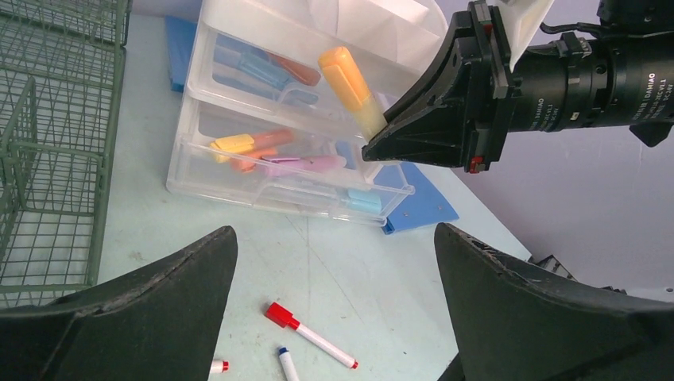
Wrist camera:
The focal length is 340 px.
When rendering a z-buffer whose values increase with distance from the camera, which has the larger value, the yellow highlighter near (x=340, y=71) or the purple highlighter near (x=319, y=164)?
the purple highlighter
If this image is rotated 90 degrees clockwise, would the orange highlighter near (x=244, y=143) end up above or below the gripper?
above
